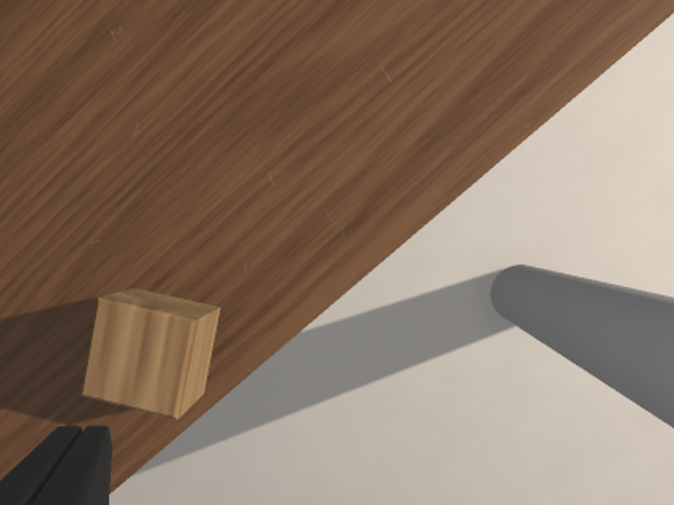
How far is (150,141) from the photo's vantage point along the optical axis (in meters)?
0.188

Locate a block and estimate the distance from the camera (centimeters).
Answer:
(150, 351), 16.1 centimeters

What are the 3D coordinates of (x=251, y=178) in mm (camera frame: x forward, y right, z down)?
(186, -27, -22)

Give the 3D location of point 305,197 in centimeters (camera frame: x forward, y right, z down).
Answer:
(18.6, -1.0, -1.6)

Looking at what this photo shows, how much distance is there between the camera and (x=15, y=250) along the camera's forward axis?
191 millimetres

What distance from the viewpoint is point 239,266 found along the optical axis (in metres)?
0.187

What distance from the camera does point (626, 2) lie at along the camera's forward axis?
0.588 ft

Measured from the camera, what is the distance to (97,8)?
18.7 centimetres

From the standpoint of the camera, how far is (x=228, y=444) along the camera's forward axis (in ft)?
3.245

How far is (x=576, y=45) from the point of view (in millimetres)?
180

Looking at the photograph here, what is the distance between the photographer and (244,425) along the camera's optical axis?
0.987m
